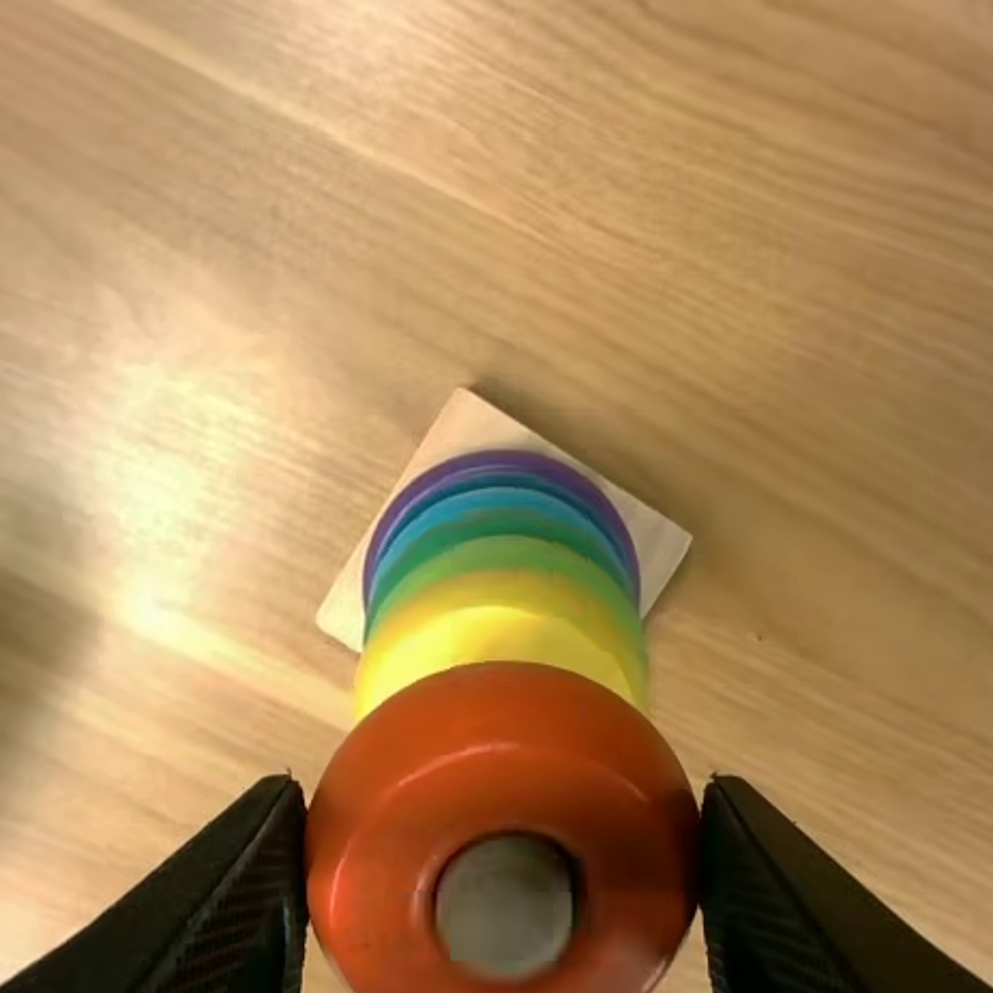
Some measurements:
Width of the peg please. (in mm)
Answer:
14 millimetres.
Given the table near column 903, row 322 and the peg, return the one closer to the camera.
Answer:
The peg.
